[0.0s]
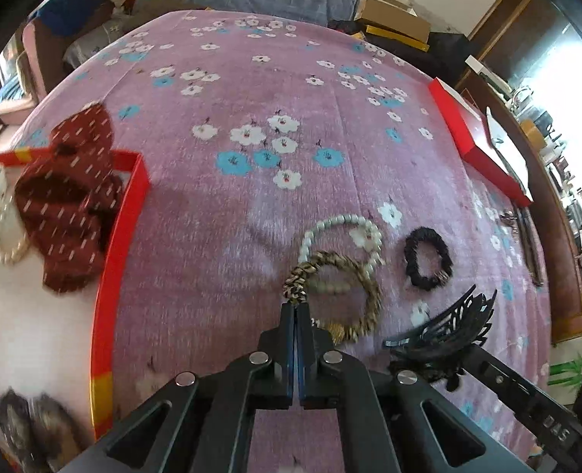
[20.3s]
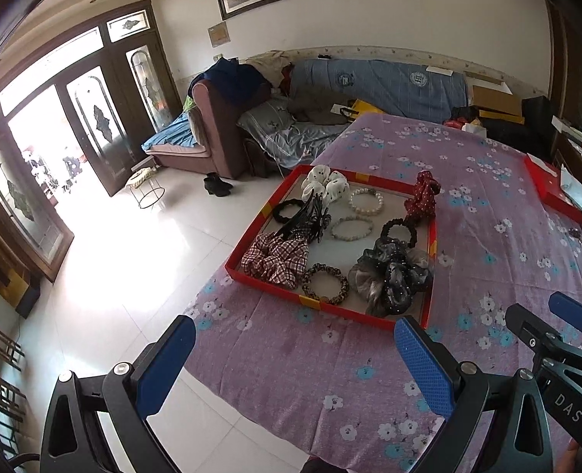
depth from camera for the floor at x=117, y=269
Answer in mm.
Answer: 1566
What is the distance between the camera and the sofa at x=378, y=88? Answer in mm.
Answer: 1397
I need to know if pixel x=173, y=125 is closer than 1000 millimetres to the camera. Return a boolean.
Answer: False
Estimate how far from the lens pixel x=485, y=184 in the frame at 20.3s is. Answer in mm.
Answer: 401
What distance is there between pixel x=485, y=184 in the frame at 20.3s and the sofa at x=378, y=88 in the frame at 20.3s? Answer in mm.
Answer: 1398
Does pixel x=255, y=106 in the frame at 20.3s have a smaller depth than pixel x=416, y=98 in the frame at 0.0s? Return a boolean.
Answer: False
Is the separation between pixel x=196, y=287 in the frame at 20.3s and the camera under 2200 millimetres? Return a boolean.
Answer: True
